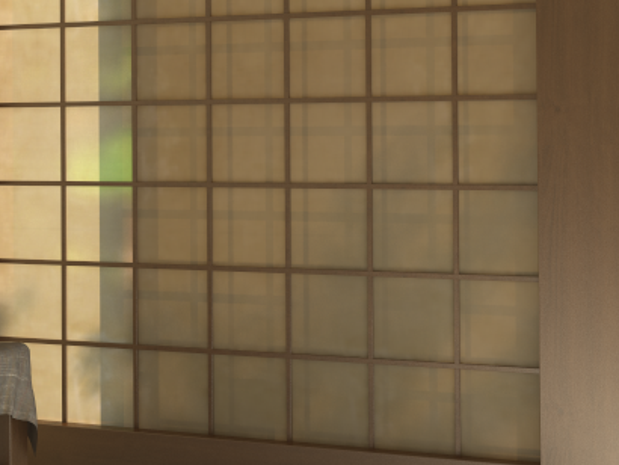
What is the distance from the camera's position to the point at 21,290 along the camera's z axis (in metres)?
4.31

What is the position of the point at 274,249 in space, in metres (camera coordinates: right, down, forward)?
(-0.10, 0.05, 3.98)

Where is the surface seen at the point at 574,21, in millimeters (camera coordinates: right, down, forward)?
(701, -556, 3504)

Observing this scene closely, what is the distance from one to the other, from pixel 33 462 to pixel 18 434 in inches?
33.1

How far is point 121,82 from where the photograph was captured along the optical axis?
13.5 ft

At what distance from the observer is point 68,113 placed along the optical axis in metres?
4.20

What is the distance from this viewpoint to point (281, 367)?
4.00 m

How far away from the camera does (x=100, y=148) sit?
164 inches

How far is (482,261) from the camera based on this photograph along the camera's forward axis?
3745mm

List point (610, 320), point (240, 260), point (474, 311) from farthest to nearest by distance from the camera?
1. point (240, 260)
2. point (474, 311)
3. point (610, 320)

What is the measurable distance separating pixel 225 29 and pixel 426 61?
64 cm

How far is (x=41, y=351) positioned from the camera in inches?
169

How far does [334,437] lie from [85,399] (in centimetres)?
83

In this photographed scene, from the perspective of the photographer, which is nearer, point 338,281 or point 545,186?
point 545,186

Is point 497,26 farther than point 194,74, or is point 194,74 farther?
point 194,74

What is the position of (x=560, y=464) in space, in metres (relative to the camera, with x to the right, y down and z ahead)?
(0.67, 0.61, 3.61)

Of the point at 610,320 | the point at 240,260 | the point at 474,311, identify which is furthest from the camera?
the point at 240,260

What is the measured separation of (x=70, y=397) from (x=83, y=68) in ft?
3.39

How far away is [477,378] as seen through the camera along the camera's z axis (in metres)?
3.78

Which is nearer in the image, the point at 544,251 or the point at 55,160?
the point at 544,251

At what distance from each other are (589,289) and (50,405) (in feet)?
5.82

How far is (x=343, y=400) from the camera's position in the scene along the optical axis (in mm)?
3932

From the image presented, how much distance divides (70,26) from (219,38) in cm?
52
